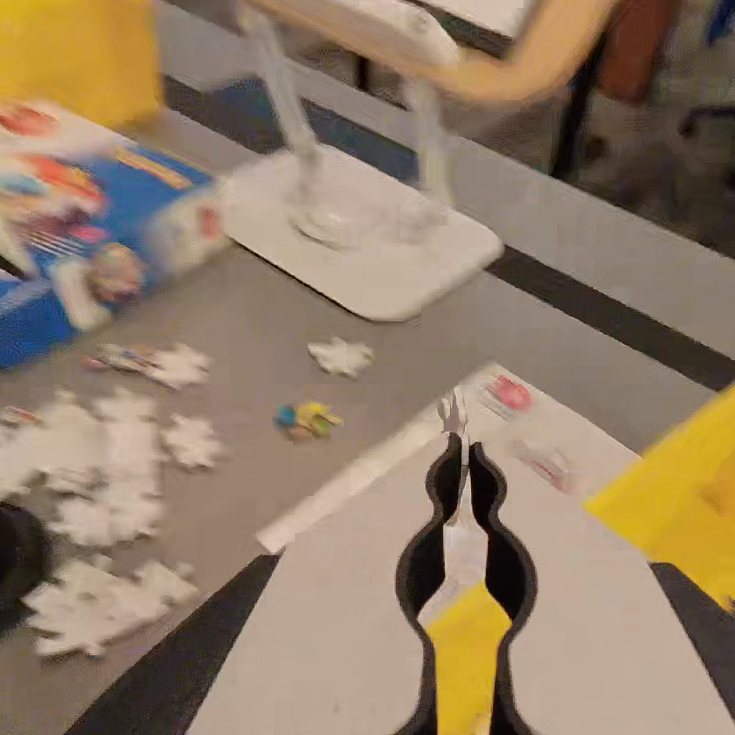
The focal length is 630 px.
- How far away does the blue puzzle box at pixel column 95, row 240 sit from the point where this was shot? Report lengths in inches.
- 17.7in
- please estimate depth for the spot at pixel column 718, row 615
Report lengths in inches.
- 2.9in
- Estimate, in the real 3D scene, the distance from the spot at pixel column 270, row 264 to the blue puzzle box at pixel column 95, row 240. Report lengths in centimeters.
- 12.2cm
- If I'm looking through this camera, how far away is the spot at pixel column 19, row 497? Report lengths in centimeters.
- 35.7cm
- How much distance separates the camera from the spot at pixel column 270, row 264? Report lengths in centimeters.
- 52.6cm
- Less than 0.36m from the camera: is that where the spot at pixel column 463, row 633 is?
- yes
